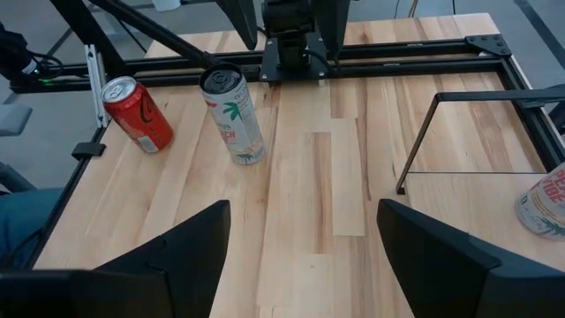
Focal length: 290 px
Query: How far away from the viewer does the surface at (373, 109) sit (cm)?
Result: 49.8 centimeters
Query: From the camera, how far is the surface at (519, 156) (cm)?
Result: 41.1 centimeters
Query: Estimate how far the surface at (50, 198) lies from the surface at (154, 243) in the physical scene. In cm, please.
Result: 55.0 centimeters
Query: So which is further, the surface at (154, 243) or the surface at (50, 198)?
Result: the surface at (50, 198)
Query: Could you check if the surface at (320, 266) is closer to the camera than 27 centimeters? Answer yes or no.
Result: no
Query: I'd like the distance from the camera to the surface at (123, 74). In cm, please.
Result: 60.7 centimeters
